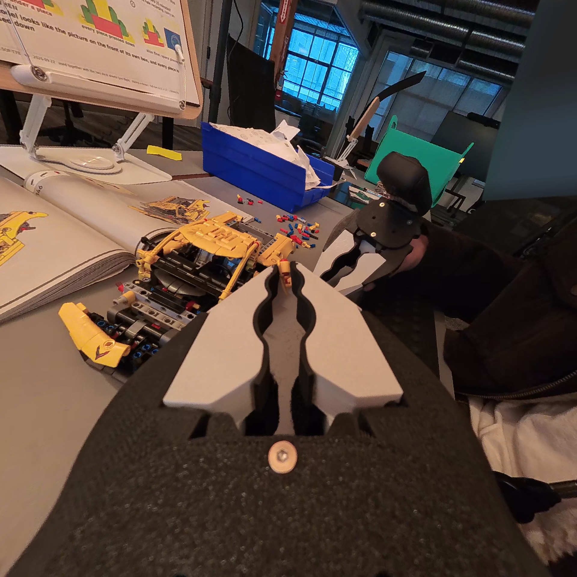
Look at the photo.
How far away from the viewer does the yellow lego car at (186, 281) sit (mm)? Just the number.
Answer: 218
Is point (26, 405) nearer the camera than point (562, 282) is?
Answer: yes
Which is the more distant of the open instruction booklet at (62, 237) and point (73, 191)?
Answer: point (73, 191)
